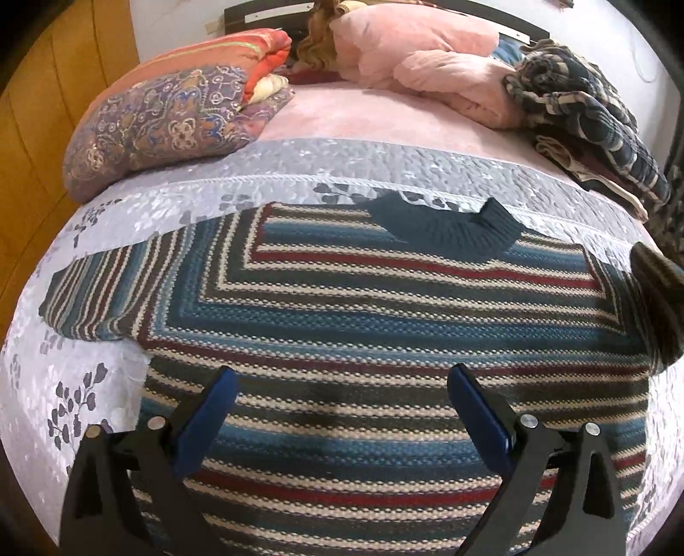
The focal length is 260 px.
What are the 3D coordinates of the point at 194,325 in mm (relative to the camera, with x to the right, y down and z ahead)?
(-122, 29, 193)

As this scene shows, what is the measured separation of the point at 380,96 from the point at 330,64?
0.340 meters

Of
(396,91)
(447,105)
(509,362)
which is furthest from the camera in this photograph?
(396,91)

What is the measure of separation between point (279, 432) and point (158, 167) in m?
0.549

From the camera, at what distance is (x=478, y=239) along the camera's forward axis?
248mm

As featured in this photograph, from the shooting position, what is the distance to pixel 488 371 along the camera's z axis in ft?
0.569

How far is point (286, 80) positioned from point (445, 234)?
685mm

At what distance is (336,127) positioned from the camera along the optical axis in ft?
1.485

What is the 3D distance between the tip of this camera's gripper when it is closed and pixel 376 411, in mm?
62

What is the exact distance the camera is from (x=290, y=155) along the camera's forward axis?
14.86 inches

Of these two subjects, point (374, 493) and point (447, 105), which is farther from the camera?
point (447, 105)

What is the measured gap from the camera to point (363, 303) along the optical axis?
210mm

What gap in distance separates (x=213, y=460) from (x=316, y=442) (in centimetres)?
7.7

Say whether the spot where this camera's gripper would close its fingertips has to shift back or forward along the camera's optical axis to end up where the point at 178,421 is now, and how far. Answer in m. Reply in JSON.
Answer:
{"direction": "back", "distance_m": 0.065}

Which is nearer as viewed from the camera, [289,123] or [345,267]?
[345,267]

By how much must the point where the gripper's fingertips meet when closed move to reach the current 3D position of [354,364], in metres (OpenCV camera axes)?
(0.009, 0.018, 0.051)

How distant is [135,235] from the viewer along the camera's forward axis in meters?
0.291

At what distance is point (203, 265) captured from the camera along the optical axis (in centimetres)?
23.2

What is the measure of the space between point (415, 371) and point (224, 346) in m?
0.146

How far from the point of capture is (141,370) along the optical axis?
0.183m

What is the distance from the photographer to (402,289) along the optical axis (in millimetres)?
217

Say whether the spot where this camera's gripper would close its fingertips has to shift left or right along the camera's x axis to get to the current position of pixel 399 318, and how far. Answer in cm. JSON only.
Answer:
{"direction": "right", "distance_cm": 4.6}

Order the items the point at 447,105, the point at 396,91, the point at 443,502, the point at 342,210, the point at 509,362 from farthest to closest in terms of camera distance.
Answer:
the point at 396,91
the point at 447,105
the point at 342,210
the point at 509,362
the point at 443,502

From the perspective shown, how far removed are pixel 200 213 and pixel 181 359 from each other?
0.213 metres

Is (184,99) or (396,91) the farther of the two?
(396,91)

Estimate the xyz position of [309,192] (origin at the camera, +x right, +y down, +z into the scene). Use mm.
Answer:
(-41, -125, 315)

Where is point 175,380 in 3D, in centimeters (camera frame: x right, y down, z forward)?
(-13.1, 7.1, 16.7)
